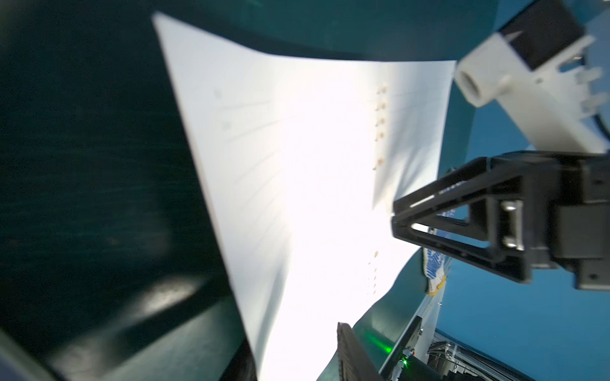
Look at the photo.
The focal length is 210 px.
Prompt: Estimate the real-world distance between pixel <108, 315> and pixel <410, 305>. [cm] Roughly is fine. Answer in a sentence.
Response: The estimated distance from pixel <410, 305> to pixel <108, 315> is 40 centimeters.

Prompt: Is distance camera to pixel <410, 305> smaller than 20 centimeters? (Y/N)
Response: N

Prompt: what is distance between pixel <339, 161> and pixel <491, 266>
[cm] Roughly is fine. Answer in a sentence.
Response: In the real scene, pixel <339, 161> and pixel <491, 266> are separated by 12 centimeters, point to point.

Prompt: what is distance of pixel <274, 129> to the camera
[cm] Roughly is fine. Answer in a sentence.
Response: The distance between the camera and pixel <274, 129> comes out to 8 centimeters.

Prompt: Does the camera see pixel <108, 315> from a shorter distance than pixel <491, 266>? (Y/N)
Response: Y

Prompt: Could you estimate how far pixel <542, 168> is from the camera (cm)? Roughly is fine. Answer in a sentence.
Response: Pixel <542, 168> appears at a camera distance of 11 centimeters.

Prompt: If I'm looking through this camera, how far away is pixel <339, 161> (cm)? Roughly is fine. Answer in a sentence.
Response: Looking through the camera, pixel <339, 161> is about 12 centimeters away.

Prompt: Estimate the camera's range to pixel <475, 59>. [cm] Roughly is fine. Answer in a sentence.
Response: The range from the camera to pixel <475, 59> is 13 centimeters.

